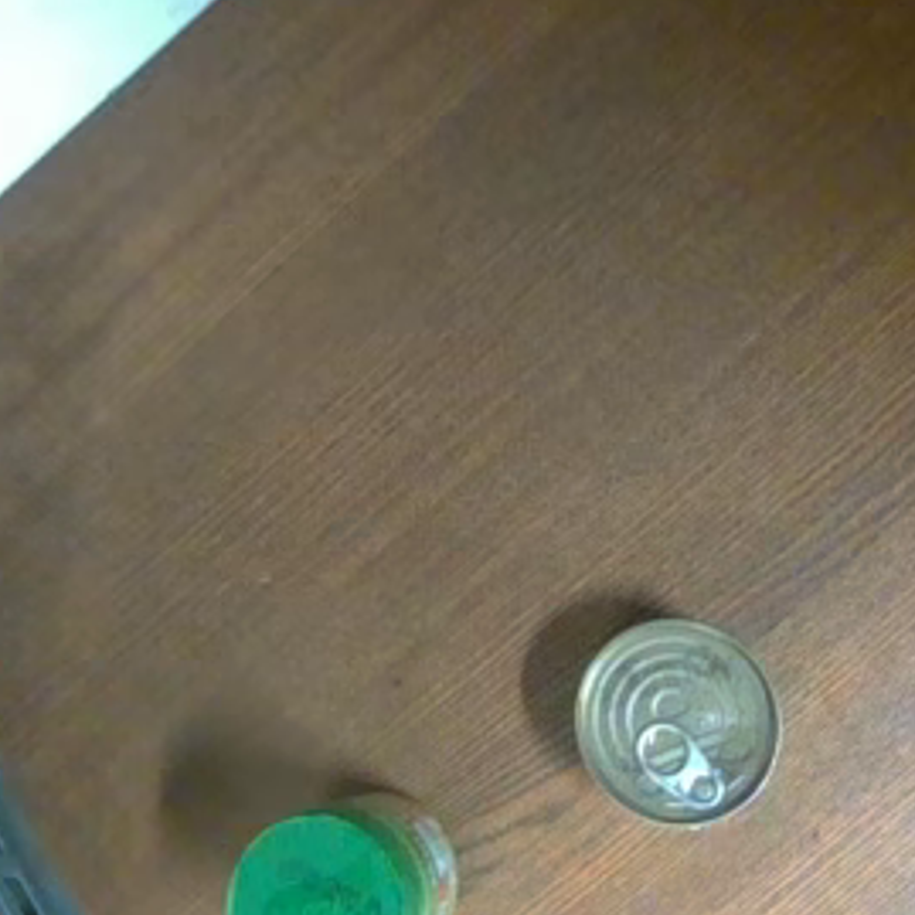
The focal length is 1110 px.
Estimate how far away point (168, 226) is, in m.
0.560
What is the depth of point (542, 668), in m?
0.463
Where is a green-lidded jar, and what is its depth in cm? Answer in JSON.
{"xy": [345, 889], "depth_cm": 37.9}
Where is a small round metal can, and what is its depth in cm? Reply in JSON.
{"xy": [678, 709], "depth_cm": 41.6}
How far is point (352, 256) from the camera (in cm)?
53.1
